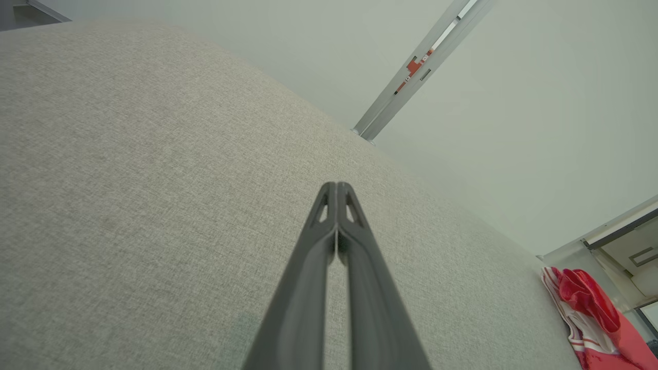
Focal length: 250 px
- what is distance of pixel (547, 354) to the camera
Reply in plain English.
- Maybe 12.3 in.
- How far away from the viewer does the garment at pixel (586, 303) sit? Reply in plain English.
- It's about 15.4 in away.
- I need to know: is pixel (584, 28) nearer the camera than pixel (509, 168) is?
- yes
- Find the distance between the garment at pixel (586, 303) and pixel (584, 28). Reply in plain English.
- ~24.9 in
- What's the distance to pixel (466, 135) from the camera position? Reply in plain English.
- Pixel (466, 135) sits about 30.0 in away.
